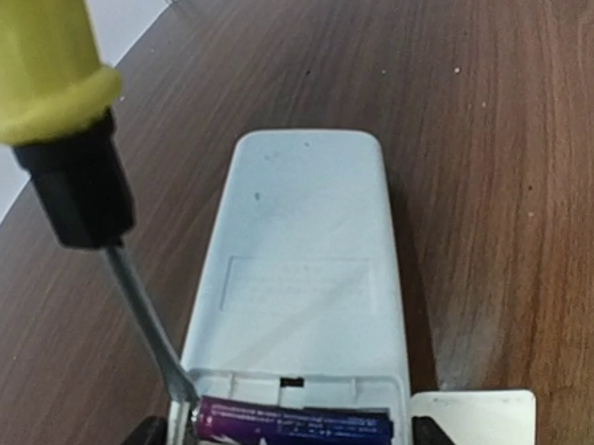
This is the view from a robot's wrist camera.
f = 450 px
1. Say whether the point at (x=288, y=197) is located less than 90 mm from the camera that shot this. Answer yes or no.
No.
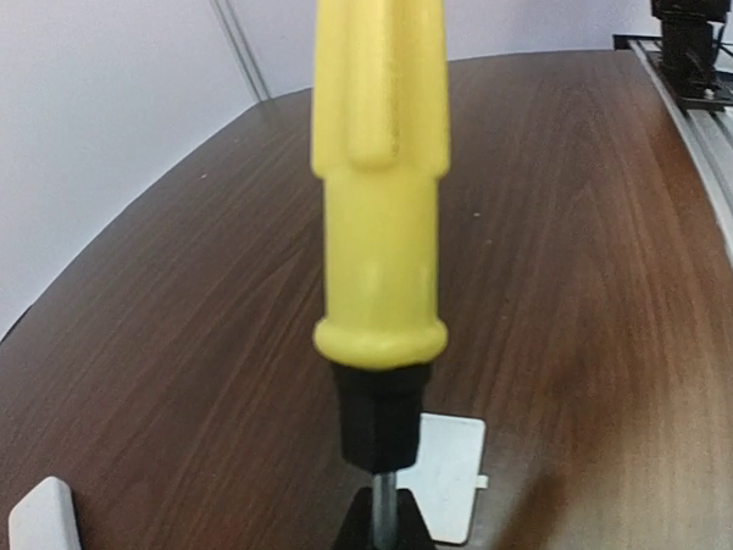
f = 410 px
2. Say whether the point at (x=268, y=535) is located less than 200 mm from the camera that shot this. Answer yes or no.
Yes.
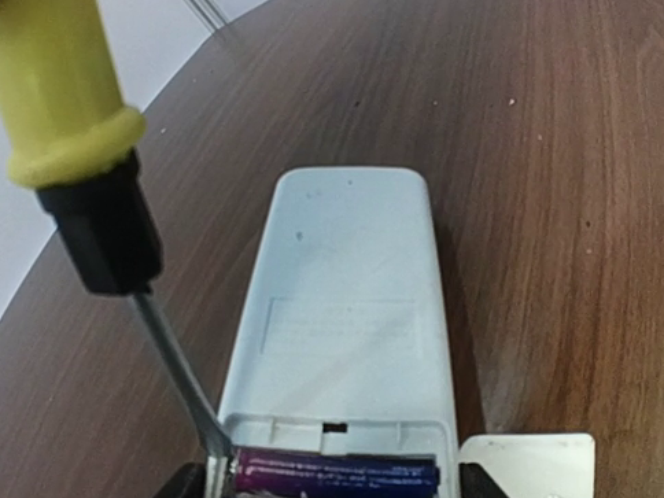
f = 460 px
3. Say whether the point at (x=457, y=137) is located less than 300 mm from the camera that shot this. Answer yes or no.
Yes.
